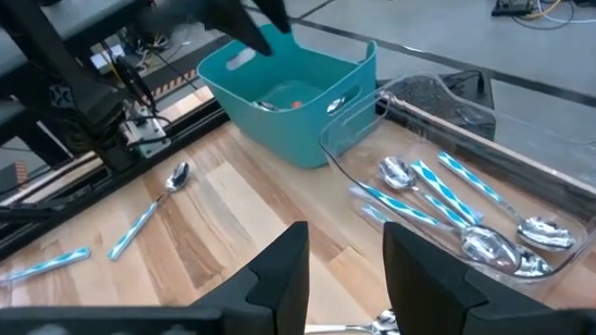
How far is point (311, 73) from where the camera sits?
635 mm

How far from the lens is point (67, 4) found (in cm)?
114.4

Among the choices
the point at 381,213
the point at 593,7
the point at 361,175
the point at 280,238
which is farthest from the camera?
the point at 593,7

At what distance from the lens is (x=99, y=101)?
531 millimetres

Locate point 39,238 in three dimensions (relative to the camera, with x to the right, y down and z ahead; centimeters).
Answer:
(-41.7, 11.6, 58.1)

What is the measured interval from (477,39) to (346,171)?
2.186m

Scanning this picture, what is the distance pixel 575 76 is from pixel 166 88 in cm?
269.5

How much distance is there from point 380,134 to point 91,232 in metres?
0.465

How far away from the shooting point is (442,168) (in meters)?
0.435

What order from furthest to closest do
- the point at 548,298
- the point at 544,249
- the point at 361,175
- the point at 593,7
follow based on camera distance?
the point at 593,7
the point at 361,175
the point at 544,249
the point at 548,298

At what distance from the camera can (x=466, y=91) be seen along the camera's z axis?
96.1 cm

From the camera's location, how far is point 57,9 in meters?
1.151

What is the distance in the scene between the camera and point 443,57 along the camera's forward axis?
2.180 m

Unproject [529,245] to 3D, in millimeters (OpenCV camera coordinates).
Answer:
(230, 77, 336)

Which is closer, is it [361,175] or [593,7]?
[361,175]

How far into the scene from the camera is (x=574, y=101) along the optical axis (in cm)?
156.8

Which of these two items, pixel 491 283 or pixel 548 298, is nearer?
pixel 491 283

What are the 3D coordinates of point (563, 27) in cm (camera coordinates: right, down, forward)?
(157.3, -82.7, 201.6)

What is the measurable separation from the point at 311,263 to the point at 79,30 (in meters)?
0.935

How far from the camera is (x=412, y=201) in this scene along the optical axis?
411mm

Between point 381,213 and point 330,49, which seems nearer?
point 381,213

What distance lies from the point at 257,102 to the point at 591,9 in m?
2.469

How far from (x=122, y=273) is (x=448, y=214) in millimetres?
419
